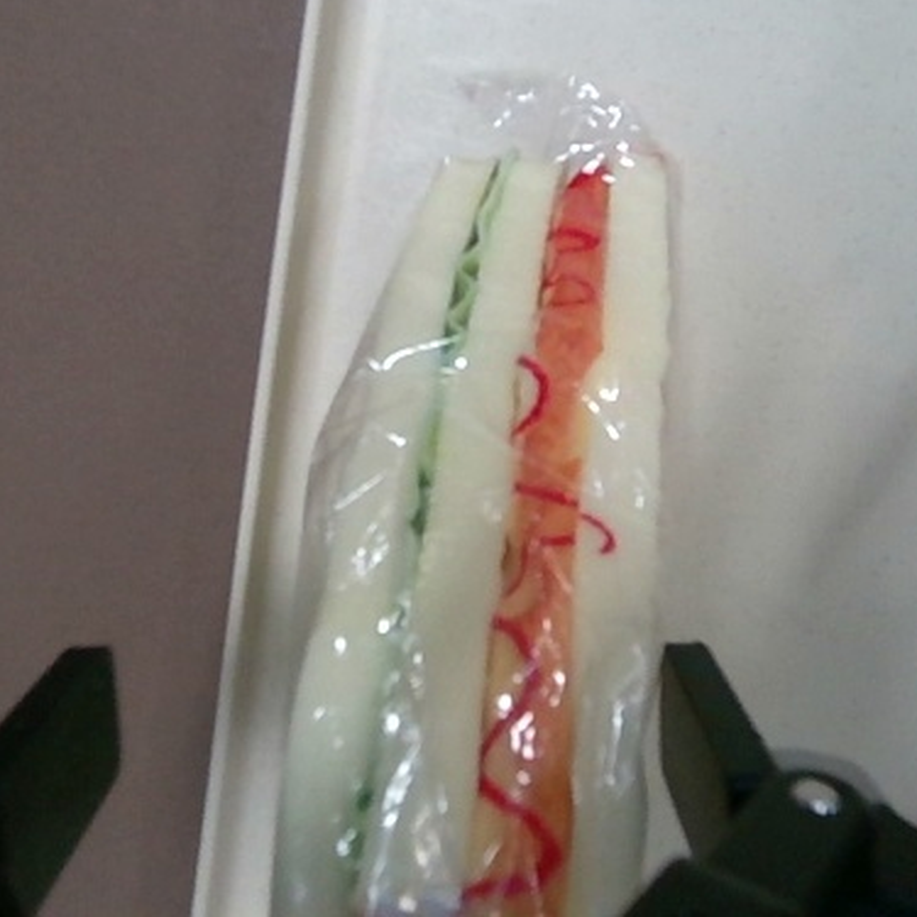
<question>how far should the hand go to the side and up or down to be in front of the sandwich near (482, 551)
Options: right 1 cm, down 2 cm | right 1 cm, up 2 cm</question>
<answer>right 1 cm, up 2 cm</answer>
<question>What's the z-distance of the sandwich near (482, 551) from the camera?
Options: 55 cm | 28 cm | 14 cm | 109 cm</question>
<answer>14 cm</answer>
